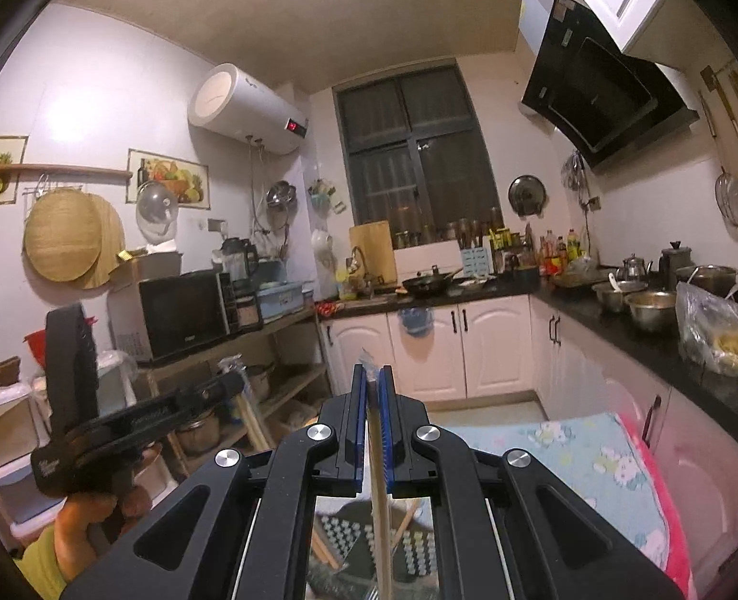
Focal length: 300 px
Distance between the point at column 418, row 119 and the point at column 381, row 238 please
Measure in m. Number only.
1.12
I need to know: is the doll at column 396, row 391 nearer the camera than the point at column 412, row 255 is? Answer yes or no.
not visible
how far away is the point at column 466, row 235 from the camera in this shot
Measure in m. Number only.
2.06
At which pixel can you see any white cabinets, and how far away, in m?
column 471, row 347, 1.59 m
